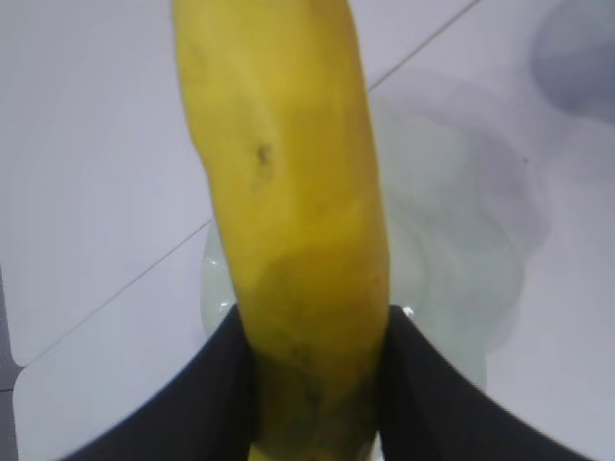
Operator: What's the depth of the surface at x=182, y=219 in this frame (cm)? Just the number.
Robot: 44.3
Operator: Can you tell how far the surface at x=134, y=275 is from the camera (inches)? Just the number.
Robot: 18.3
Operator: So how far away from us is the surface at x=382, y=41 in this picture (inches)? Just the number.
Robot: 14.3
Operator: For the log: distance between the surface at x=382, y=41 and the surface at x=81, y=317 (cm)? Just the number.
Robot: 40.1
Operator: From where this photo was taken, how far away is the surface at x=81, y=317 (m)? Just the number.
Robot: 0.496
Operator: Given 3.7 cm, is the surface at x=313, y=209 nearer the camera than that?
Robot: No
